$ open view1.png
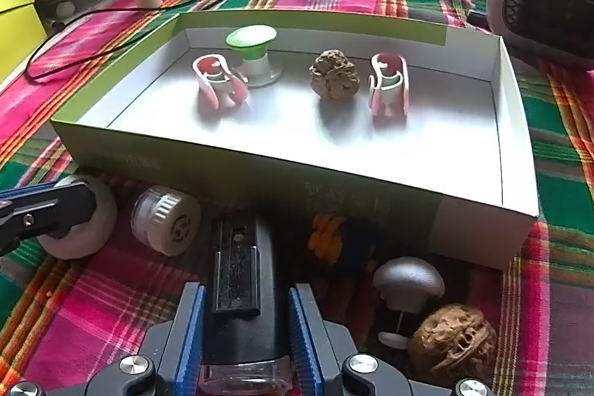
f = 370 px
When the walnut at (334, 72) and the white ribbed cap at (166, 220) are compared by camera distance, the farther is the walnut.
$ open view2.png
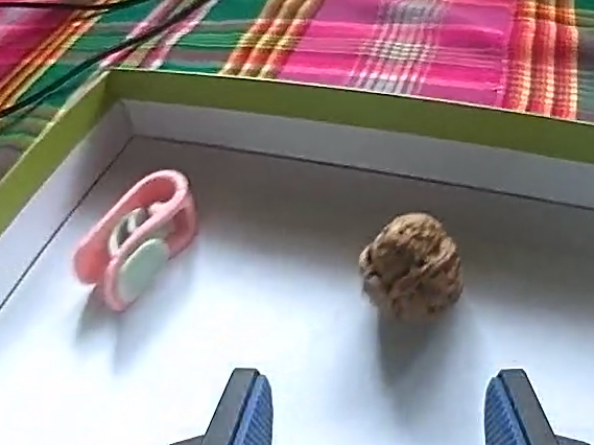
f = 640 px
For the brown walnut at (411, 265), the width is 3 cm.
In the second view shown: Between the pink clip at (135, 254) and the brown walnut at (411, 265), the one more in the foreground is the brown walnut.
